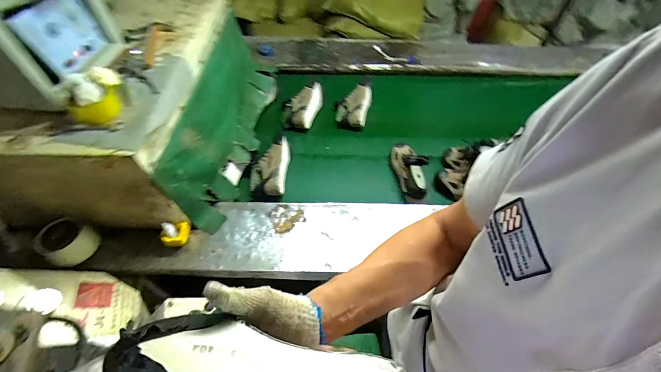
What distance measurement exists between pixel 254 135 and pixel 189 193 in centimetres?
37.7

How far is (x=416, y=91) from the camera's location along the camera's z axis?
56.82 inches

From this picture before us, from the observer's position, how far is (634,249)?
179 mm

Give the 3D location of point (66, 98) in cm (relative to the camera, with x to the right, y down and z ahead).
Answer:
(-58.6, -19.3, 67.5)

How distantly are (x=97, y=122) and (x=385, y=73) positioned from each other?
3.679 feet

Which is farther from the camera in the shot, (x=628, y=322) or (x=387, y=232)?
(x=387, y=232)

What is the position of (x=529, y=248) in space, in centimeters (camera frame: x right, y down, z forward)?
(15.3, 4.8, 23.5)

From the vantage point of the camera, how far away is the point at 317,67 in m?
1.41

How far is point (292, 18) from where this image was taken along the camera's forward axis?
2.09 meters

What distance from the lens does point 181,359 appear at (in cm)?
25.0

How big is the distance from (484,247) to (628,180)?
0.11 meters

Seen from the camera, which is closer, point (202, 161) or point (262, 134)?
point (202, 161)

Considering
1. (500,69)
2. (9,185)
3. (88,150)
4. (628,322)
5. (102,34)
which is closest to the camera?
(628,322)

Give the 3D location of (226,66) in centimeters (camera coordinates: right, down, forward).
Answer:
(-37.9, -43.7, 111.0)

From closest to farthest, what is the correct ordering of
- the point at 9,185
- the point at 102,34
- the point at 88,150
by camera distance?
the point at 88,150 < the point at 9,185 < the point at 102,34

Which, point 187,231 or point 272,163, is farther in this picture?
point 272,163

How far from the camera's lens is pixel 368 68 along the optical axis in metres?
1.39

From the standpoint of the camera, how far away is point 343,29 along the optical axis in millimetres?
1993

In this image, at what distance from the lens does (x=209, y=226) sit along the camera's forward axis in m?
0.92

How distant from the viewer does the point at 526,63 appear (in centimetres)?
141.3

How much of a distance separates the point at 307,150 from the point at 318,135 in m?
0.10

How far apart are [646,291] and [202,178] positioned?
94.5 cm

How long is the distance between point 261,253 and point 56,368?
0.49 meters
